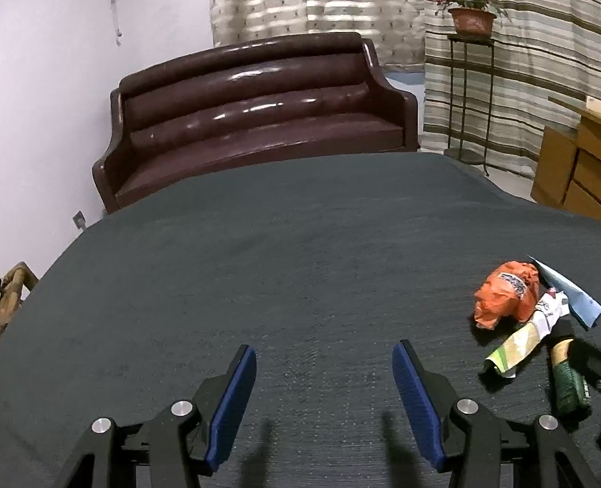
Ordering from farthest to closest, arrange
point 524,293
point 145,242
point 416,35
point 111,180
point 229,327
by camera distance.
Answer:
point 416,35, point 111,180, point 145,242, point 229,327, point 524,293

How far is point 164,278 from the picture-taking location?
255 millimetres

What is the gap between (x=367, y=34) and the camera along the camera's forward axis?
166.8 centimetres

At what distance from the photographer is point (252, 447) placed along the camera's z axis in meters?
0.12

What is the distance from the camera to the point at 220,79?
165.9cm

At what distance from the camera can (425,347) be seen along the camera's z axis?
0.523 ft

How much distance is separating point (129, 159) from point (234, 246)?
5.574 feet

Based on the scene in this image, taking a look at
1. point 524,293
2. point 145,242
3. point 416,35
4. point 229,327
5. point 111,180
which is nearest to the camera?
point 524,293

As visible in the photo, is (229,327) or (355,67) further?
(355,67)

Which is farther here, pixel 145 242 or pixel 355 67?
pixel 355 67

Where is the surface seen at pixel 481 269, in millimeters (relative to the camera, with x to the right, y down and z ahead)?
(148, 18, 207)

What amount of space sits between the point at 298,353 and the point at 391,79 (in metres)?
2.22

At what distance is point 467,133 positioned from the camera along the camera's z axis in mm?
1658

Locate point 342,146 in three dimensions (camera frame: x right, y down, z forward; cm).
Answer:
(22.2, -54.1, 153.1)

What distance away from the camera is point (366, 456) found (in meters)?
0.11

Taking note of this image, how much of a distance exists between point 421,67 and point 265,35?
113.6 centimetres

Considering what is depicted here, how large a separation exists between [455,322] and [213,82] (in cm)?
198.3

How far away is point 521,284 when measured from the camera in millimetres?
142

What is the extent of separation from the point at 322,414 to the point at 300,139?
1.50 m

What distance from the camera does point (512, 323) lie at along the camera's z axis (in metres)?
0.16

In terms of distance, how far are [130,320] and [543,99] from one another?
2.17m

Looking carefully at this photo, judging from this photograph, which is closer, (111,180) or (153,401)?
(153,401)

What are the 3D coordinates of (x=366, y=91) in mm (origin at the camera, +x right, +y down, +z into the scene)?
(418, -1050, 1758)
